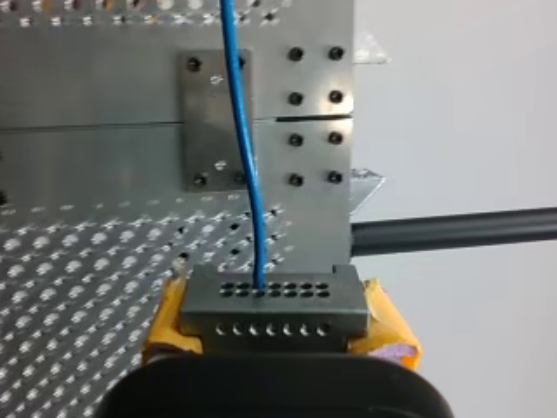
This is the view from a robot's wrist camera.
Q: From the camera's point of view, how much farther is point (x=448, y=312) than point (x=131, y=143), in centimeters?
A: 10.7cm
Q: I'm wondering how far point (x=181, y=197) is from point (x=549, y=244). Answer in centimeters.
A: 33.3cm
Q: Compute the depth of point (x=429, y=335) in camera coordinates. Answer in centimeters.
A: 48.3cm
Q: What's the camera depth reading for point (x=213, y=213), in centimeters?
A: 39.4cm
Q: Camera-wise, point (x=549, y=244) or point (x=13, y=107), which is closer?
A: point (x=13, y=107)
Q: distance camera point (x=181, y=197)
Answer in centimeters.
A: 38.7cm
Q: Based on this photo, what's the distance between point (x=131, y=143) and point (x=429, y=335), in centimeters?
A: 31.2cm
